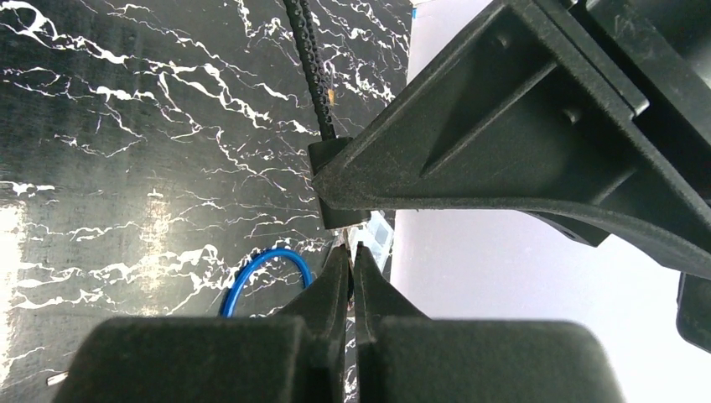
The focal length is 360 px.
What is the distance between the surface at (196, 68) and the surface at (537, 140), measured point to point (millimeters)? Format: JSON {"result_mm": 406}
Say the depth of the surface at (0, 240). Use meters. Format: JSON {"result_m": 0.283}
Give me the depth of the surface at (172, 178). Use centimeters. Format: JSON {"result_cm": 39.7}
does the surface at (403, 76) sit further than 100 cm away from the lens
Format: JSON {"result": false}
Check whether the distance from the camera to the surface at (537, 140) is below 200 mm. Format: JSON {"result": true}
